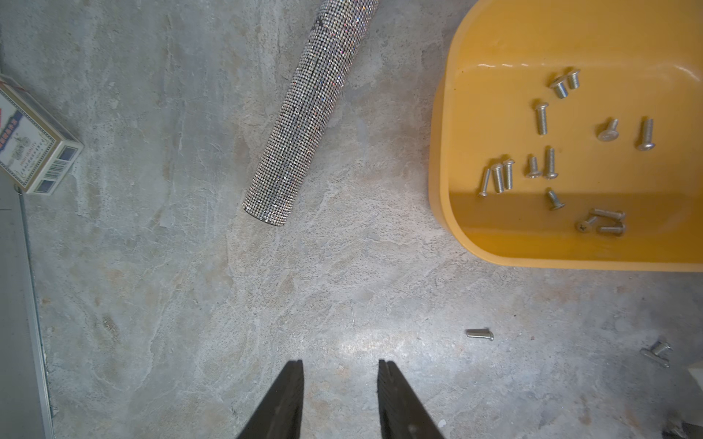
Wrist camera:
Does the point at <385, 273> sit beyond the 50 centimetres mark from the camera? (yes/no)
No.
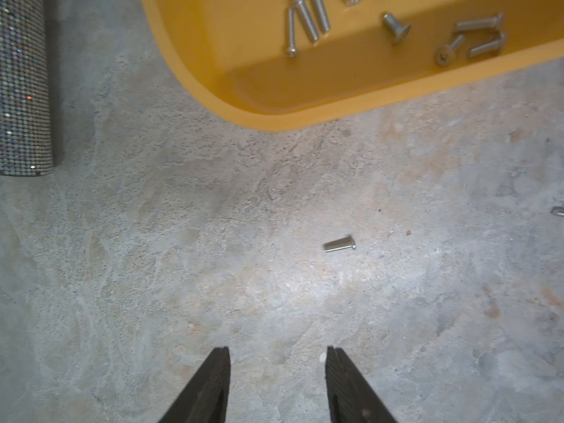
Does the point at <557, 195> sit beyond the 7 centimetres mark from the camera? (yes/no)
Yes.
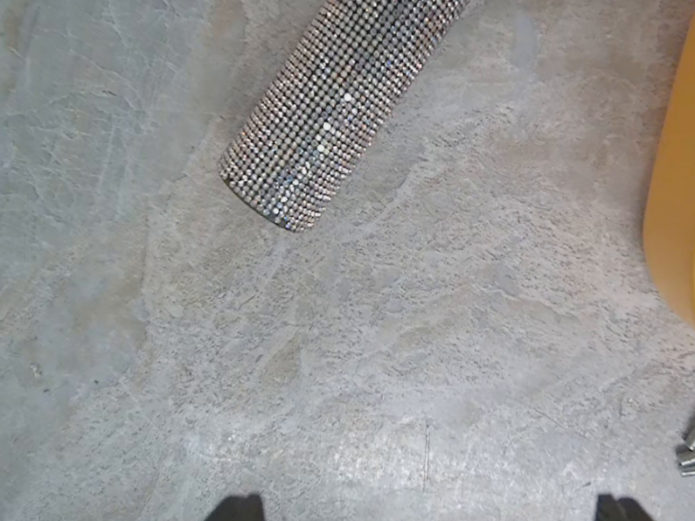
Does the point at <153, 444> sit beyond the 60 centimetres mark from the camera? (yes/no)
No.
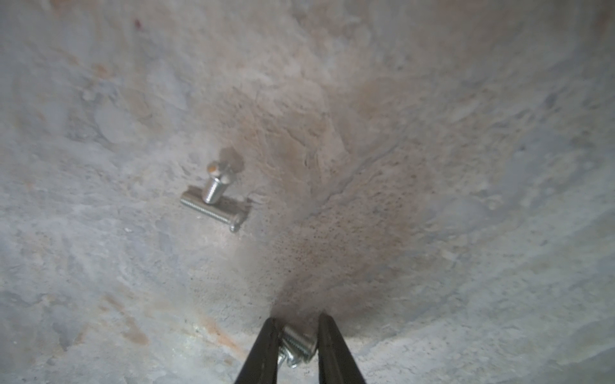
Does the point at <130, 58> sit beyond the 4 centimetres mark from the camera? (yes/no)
Yes.
